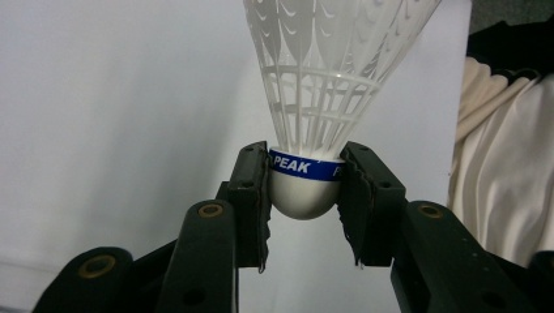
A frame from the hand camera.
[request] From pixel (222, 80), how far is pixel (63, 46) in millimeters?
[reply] 145
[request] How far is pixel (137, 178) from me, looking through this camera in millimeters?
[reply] 247
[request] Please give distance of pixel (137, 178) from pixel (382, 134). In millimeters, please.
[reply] 233
